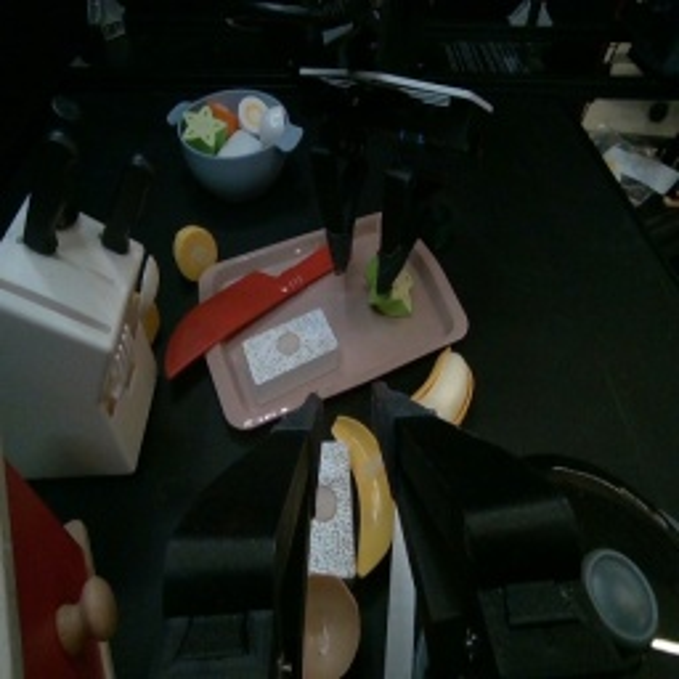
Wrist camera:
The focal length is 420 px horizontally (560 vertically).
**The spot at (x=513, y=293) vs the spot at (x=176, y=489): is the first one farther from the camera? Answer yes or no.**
Yes.

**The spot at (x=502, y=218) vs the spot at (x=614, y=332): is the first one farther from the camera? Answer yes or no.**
Yes.

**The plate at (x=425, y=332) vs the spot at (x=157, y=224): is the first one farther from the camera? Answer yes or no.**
No.

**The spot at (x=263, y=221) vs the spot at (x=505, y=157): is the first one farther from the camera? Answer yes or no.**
No.

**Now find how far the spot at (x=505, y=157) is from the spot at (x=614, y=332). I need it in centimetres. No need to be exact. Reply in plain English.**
A straight line from the spot at (x=614, y=332) to the spot at (x=505, y=157) would be 25 centimetres long.

